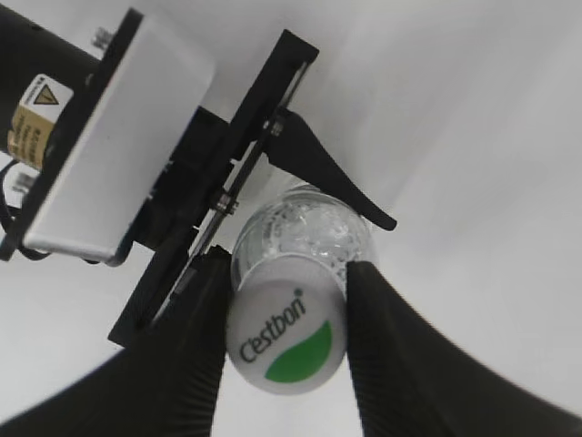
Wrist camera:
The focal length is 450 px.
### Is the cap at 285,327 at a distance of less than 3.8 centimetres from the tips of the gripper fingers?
Yes

